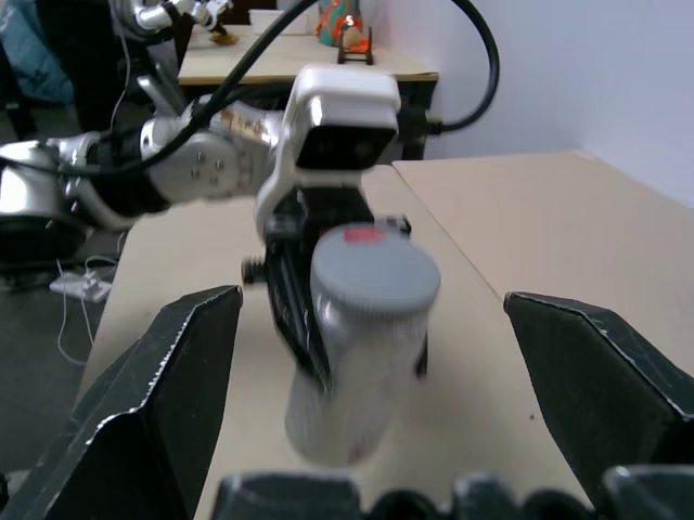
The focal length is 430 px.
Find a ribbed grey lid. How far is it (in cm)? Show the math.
Pixel: (367, 268)
Edge pixels: (313, 254), (438, 287)
Apparent span = √((438 - 313)² + (287 - 254)²) = 129 px
Real span ≈ 4.5 cm
Distance = focal length · real span / apparent span = 430 · 4.5 / 129 = 15.0 cm
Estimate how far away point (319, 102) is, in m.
0.175
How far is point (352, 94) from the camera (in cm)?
18.0
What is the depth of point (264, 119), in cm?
26.3
